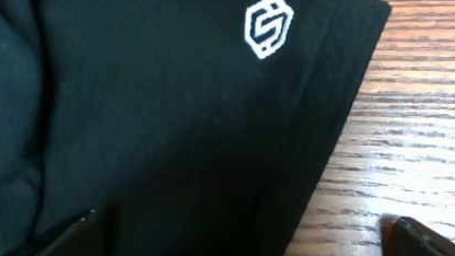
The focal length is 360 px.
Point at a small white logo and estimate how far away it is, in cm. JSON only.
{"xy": [267, 25], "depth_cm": 11.4}
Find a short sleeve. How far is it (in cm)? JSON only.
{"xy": [226, 94], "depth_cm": 11.1}
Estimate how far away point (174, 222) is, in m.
0.10
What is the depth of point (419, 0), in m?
0.12
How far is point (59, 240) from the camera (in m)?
0.07
